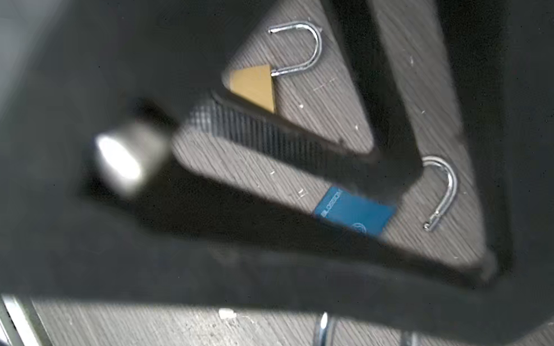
What distance is the spot at (x=64, y=336) from the camera at?
[A] 13 centimetres
[B] 25 centimetres
[C] 7 centimetres
B
Work out how far the spot at (x=312, y=90) is from the camera's viewpoint.
[A] 13 centimetres
[B] 83 centimetres
[C] 45 centimetres
[D] 24 centimetres
D
Based on this photo, what's the distance between the spot at (x=181, y=335) and the spot at (x=64, y=336)?
[A] 8 centimetres
[B] 15 centimetres
A
What depth does the camera see the spot at (x=430, y=217) at?
[A] 14 centimetres
[B] 22 centimetres
B
Need depth of the spot at (x=442, y=211) from the camera.
[A] 33 centimetres
[B] 22 centimetres
B
the depth at the spot at (x=181, y=335)?
[A] 34 centimetres
[B] 23 centimetres
B
